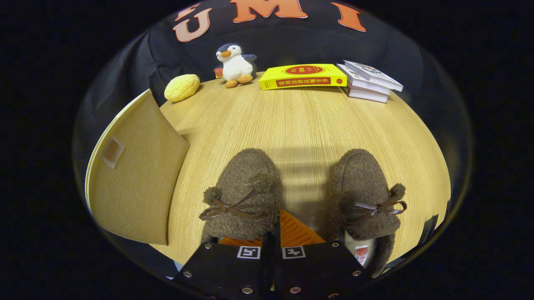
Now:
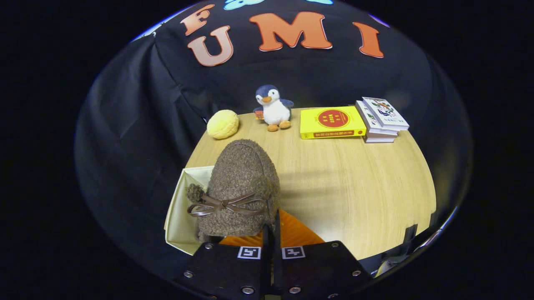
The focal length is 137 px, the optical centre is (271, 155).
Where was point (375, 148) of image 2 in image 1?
[362, 103]
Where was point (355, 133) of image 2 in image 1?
[333, 82]
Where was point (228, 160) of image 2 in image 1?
moved
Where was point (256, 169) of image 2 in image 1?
moved
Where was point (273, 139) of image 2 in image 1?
[231, 96]
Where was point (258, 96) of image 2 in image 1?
[217, 52]
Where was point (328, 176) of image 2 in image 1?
[291, 125]
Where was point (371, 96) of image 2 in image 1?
[354, 61]
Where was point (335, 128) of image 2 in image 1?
[305, 75]
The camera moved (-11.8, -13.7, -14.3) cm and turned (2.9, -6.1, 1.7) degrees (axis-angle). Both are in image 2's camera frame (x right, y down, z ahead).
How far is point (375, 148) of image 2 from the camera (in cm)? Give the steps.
Same point in image 1: (362, 103)
Lens distortion: too large to triangulate
Estimated depth ≈ 43.1 cm
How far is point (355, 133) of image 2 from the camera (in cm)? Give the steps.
Same point in image 1: (333, 82)
Lens distortion: too large to triangulate
Estimated depth ≈ 45.0 cm
